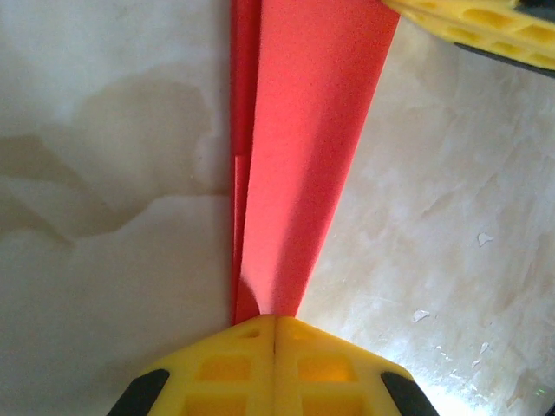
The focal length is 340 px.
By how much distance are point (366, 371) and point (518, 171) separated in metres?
0.154

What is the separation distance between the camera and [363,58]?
3.61 inches

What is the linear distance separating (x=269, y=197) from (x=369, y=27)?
5.3cm

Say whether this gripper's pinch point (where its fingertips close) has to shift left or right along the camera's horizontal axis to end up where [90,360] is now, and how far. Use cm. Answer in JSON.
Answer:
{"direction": "left", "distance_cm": 3.8}

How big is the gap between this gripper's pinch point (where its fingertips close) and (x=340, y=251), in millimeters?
32

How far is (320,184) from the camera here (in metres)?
0.093

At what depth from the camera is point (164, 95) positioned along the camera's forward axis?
6.7 cm

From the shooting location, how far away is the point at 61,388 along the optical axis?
0.067 m

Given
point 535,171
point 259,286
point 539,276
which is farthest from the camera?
point 539,276

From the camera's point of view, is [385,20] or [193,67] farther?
[385,20]

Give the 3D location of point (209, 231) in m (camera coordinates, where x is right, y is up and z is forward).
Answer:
(-0.014, -0.005, 0.078)

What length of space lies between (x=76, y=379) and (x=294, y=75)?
8.1 cm

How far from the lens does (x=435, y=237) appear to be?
5.33 inches

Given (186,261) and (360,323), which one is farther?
(360,323)

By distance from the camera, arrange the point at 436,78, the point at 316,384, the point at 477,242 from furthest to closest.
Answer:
1. the point at 477,242
2. the point at 436,78
3. the point at 316,384

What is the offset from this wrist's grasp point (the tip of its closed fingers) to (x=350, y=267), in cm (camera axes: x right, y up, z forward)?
(2.5, 1.6, 1.6)

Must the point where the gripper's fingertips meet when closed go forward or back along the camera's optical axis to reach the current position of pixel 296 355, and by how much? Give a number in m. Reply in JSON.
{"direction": "back", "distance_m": 0.023}

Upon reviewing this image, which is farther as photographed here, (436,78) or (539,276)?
(539,276)

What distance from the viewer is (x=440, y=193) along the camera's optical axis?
5.15 inches

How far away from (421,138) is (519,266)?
0.133 m

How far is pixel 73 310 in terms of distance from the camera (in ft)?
0.214

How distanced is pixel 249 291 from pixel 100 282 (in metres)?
0.035

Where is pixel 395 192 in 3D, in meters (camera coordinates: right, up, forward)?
(0.041, 0.006, 0.114)

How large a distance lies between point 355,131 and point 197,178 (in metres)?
0.048

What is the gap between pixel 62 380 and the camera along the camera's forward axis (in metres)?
0.067

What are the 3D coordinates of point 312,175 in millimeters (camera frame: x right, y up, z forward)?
(11, 9, 91)

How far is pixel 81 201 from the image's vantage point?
6.2 cm
